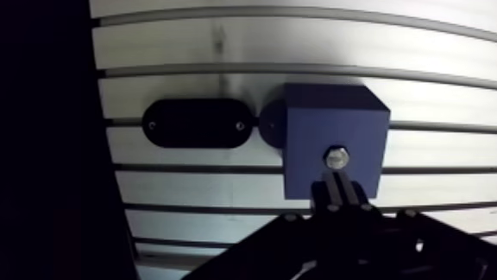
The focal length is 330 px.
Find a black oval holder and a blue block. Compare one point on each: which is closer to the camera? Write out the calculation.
Black oval holder: at (198, 123), depth ≈ 29.0 cm
Blue block: at (333, 148), depth ≈ 23.6 cm
Comparison: 23.6 < 29.0
Answer: blue block
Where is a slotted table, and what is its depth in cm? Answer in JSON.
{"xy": [481, 92], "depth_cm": 28.8}
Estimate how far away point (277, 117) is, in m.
0.290
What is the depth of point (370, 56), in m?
0.276
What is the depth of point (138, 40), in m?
0.266
